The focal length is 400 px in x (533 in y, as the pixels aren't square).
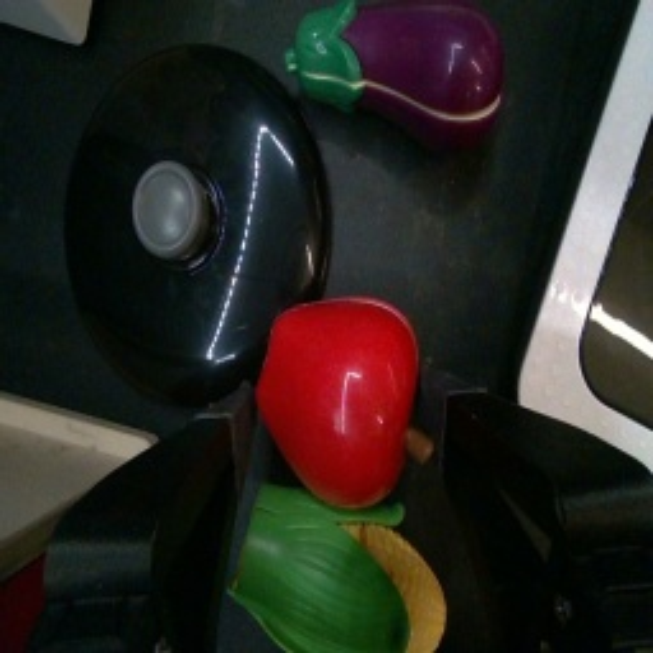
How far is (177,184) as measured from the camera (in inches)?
5.31

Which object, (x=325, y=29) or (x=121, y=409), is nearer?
(x=325, y=29)

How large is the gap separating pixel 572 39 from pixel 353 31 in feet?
0.283

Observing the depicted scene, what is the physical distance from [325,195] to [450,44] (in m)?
0.056

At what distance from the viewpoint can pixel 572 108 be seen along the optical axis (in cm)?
14.8

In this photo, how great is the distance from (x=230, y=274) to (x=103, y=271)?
5.2 cm

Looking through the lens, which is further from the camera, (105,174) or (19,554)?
(105,174)

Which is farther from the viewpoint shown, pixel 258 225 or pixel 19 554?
pixel 258 225

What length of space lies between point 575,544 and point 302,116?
13.7cm

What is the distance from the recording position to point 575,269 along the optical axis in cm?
12.2

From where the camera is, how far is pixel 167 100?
15.0 cm

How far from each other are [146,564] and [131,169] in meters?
0.120

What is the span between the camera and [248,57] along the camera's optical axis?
160mm

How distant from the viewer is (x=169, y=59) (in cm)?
15.2

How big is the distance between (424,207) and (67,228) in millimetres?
140

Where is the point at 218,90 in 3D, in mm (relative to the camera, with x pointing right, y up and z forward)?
(-41, 67, 148)

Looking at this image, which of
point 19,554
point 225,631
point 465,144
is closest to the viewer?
point 19,554

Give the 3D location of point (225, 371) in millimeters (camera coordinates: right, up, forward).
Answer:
(-38, -12, 148)

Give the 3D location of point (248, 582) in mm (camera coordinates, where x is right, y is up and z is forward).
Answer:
(-24, -58, 122)

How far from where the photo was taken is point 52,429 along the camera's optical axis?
0.540 ft

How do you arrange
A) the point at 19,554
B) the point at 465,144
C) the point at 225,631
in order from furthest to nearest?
the point at 225,631 → the point at 465,144 → the point at 19,554

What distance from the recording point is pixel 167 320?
149mm

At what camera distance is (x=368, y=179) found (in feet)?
0.511
